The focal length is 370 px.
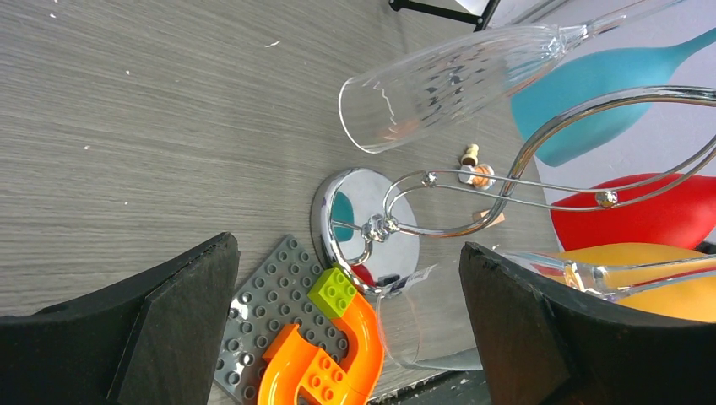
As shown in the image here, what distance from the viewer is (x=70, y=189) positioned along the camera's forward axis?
0.24 meters

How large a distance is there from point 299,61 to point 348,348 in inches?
12.37

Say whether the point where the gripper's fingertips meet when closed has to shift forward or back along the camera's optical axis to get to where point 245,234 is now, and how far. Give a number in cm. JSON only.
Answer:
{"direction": "forward", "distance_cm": 16.4}

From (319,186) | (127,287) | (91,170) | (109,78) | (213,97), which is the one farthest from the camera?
(319,186)

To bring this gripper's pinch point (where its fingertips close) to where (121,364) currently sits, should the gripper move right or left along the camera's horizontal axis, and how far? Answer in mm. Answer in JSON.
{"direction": "left", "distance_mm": 45}

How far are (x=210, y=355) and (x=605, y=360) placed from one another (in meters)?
0.11

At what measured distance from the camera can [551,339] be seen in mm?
81

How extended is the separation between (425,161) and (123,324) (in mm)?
487

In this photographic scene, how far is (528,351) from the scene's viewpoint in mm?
92

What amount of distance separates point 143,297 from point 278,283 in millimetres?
230

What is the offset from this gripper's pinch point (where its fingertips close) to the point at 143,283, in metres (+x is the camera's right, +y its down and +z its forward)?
(-0.052, 0.002, -0.056)

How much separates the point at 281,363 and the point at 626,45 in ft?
3.01

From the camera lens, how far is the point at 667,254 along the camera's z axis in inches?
9.15

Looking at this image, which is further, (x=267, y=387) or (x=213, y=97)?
(x=213, y=97)

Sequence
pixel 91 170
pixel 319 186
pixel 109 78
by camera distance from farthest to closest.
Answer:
1. pixel 319 186
2. pixel 109 78
3. pixel 91 170

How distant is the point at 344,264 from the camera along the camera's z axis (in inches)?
13.78

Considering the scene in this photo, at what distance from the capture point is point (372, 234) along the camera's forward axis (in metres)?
0.38

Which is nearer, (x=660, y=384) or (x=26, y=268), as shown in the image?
(x=660, y=384)

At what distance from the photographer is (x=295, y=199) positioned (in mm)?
359

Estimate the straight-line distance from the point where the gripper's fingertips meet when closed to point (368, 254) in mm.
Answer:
229

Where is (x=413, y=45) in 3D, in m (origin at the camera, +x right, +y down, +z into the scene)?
(0.092, -0.263, 0.607)

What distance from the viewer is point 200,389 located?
0.368 ft

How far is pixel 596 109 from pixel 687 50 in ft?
0.31

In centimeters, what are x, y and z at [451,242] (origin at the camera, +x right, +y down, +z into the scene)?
(13.2, 5.6, 51.6)

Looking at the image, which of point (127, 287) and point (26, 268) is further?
point (26, 268)

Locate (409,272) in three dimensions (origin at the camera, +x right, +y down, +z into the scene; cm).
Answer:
(5.8, 7.9, 41.2)

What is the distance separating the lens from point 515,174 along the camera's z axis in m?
0.28
